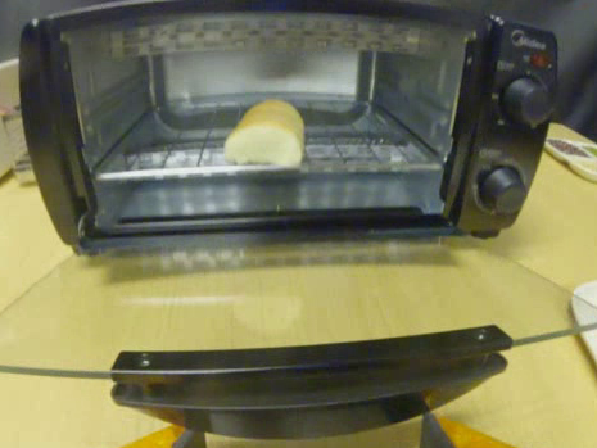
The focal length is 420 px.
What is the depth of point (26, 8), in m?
0.505
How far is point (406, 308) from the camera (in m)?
0.278
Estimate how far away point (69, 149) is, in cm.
21.4
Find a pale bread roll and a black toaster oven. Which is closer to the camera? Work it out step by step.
Pale bread roll: at (270, 135), depth ≈ 24.3 cm
Black toaster oven: at (457, 161), depth ≈ 27.7 cm
Comparison: 24.3 < 27.7
Closer to the camera: pale bread roll
